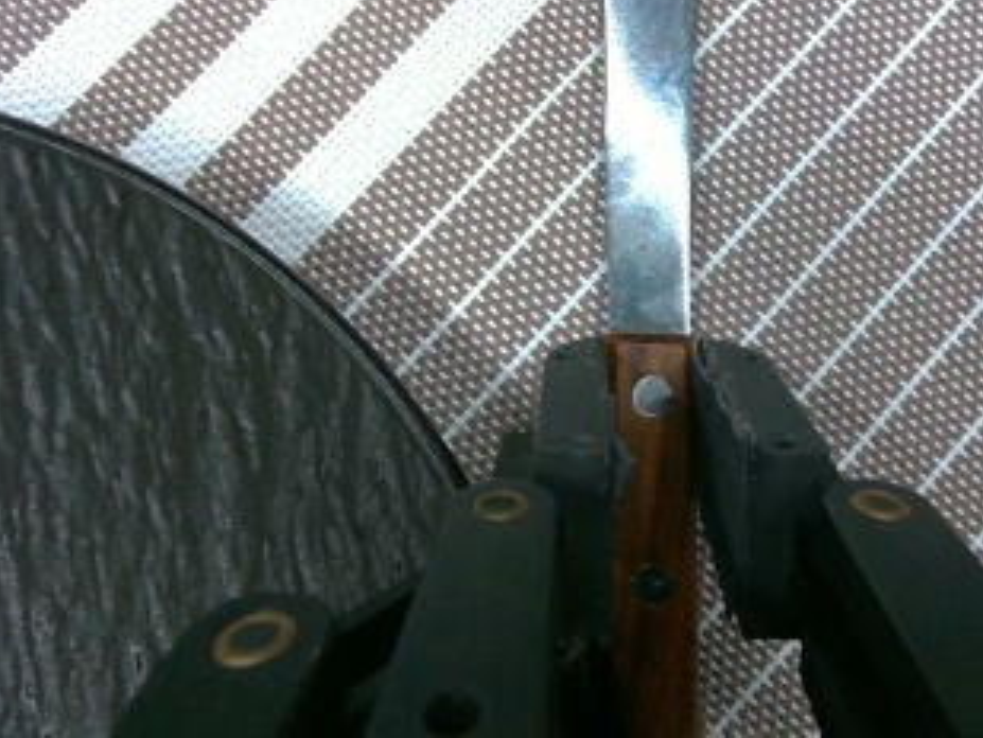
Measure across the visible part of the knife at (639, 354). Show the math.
True size: about 1.1 cm
Endpoints: (607, 355), (687, 354)
Size in the image = sqrt((687 - 607)^2 + (355 - 354)^2) = 80 px
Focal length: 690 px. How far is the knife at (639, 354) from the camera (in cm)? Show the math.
Distance from the camera = focal length * true size / size in the image = 690 * 1.1 / 80 = 9.5 cm
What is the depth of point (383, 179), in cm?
11.3
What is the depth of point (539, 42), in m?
0.116
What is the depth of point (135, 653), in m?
0.098
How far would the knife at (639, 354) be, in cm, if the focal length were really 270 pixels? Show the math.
Distance from the camera = focal length * true size / size in the image = 270 * 1.1 / 80 = 3.7 cm
